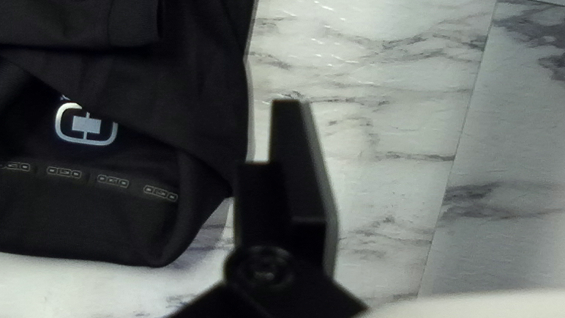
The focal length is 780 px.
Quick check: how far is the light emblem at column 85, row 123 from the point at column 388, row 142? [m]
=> 0.189 m
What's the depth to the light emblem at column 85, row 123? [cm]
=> 45.7 cm
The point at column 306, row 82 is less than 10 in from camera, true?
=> no
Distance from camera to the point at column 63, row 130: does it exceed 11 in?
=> yes
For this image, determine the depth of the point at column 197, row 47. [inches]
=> 17.8 in
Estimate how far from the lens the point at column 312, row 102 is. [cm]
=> 48.1 cm
